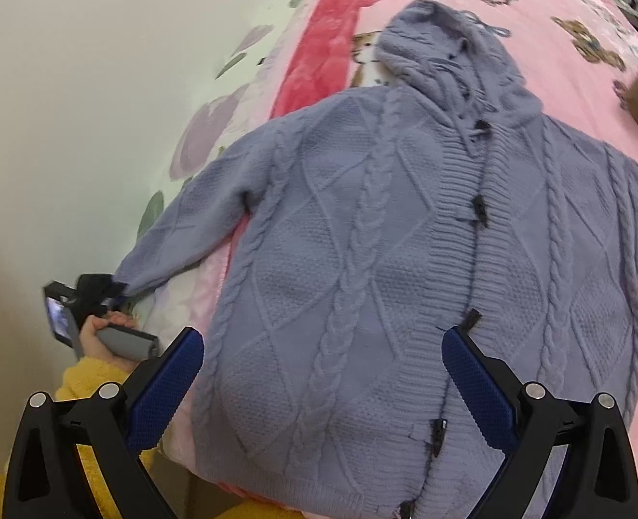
Query: What depth does the camera see the spot at pixel [267, 421] at? I need it in cm. Tell me briefly.
Result: 29.0 cm from the camera.
Query: In three-dimensional space, how far apart are the spot at pixel [277, 421] and the spot at pixel [241, 150]? I need it in cm. Tell me briefly.
Result: 34.8 cm
Query: Of the spot at pixel [128, 337] and the spot at pixel [241, 150], which has the smaller depth? Answer in a sentence.
Result: The spot at pixel [128, 337] is the nearer one.
Query: Estimate the distance from the camera to the spot at pixel [323, 301]. I need it in cm. Answer in a sentence.
Result: The camera is 32.1 cm from the spot at pixel [323, 301].
Query: Give the 3D distance separating the spot at pixel [308, 432] and the spot at pixel [193, 457]. I need it in cm. Tell me briefly.
Result: About 17.6 cm apart.
Query: In the actual world, the spot at pixel [128, 337] is how far from the spot at pixel [323, 301]? I need it in cm. Tell me briefly.
Result: 22.6 cm
Query: What's the range from the camera to the spot at pixel [277, 421]? I need it in cm. Tell me briefly.
Result: About 28.9 cm from the camera.
